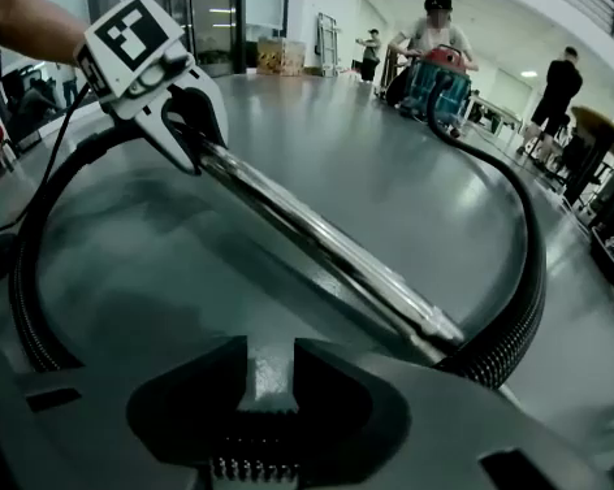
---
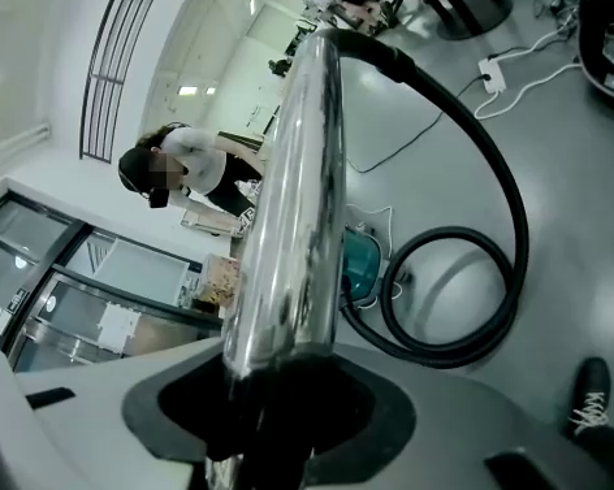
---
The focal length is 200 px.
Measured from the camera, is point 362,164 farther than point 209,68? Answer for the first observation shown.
no
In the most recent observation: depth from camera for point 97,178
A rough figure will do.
About 221 centimetres from the camera.
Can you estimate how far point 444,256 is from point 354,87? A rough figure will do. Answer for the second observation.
~189 centimetres
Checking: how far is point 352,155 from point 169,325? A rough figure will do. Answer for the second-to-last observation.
48 centimetres
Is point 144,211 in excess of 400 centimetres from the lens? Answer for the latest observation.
no
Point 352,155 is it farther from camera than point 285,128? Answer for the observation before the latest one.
no
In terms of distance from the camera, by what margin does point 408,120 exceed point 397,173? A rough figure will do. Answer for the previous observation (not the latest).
Just about 50 centimetres.
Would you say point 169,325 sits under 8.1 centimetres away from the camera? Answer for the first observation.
no
